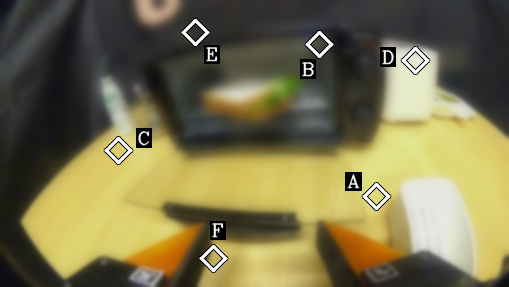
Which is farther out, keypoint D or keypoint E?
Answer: keypoint E
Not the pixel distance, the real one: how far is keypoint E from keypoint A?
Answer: 0.764 meters
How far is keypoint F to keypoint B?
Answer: 0.295 meters
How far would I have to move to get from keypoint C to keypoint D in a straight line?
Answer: 0.634 meters
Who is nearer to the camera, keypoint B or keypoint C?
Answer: keypoint B
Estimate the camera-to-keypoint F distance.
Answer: 0.171 meters
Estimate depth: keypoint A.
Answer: 0.194 meters
